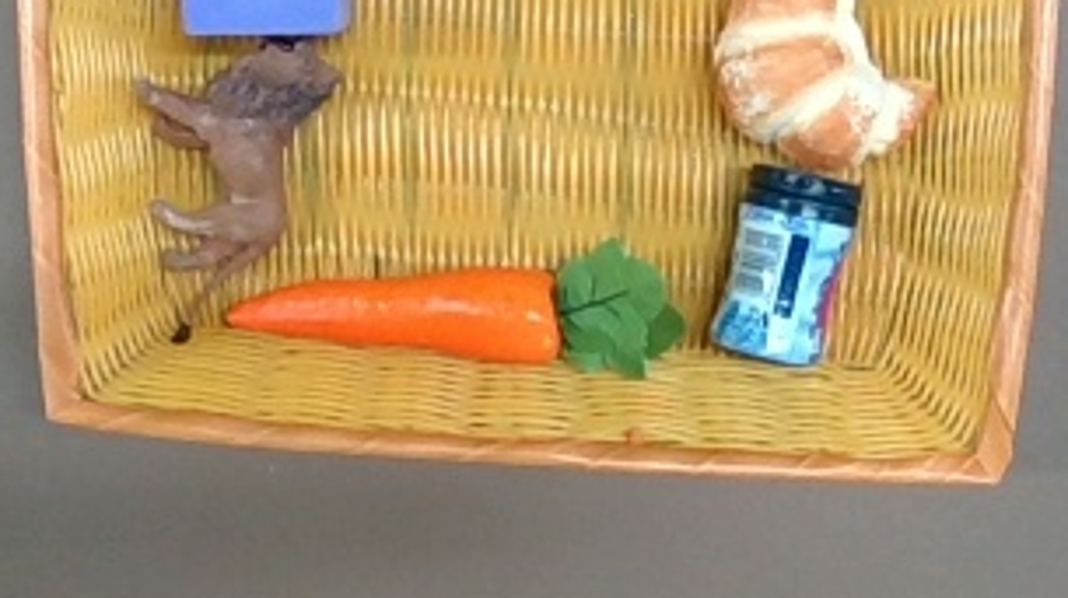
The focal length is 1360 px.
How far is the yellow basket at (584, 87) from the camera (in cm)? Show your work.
True size ≈ 39.3 cm
Opposite edges: (23, 51), (1047, 118)
Size in pixels = √((1047 − 23)² + (118 − 51)²) = 1026 px
Distance from the camera = focal length × true size / size in pixels = 1360 × 39.3 / 1026 = 52.1 cm
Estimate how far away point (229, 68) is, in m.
0.552
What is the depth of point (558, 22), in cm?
57.3
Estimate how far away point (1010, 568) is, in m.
0.619
